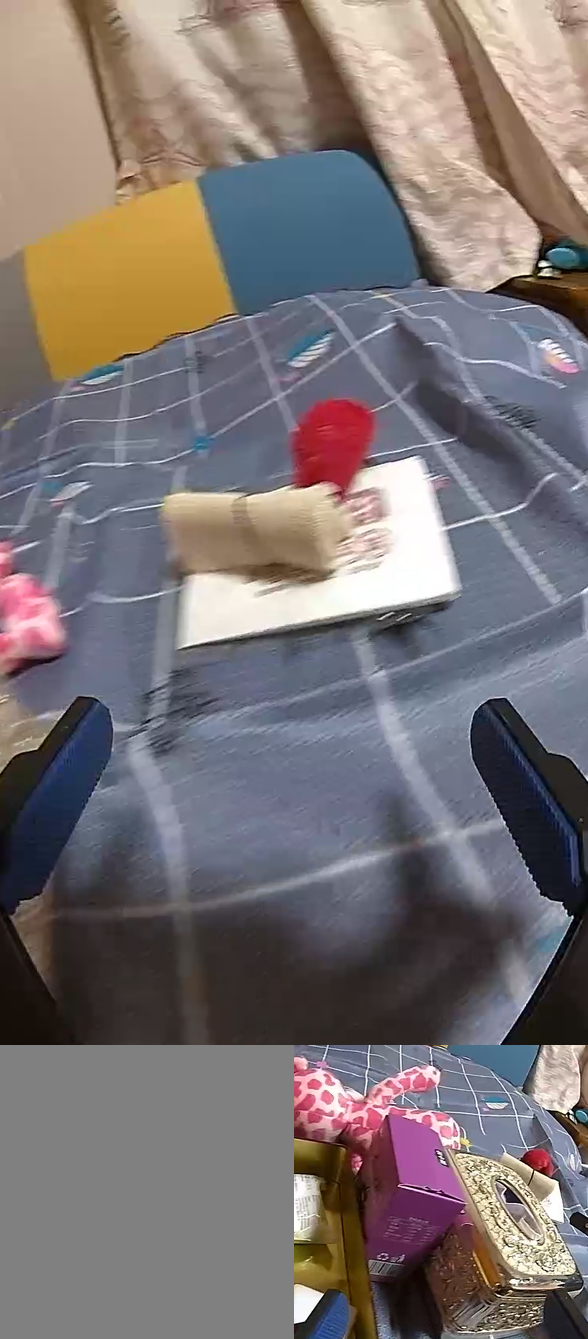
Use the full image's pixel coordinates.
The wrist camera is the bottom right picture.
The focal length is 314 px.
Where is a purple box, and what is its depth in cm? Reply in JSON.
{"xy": [411, 1197], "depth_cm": 22.0}
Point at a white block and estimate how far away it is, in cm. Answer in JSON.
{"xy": [301, 1298], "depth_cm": 21.5}
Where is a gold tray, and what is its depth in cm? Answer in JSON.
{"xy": [357, 1258], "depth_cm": 24.6}
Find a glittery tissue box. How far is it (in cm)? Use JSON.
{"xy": [505, 1237], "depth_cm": 24.3}
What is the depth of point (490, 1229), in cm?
24.4
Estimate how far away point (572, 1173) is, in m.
0.816
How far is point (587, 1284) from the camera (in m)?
0.450
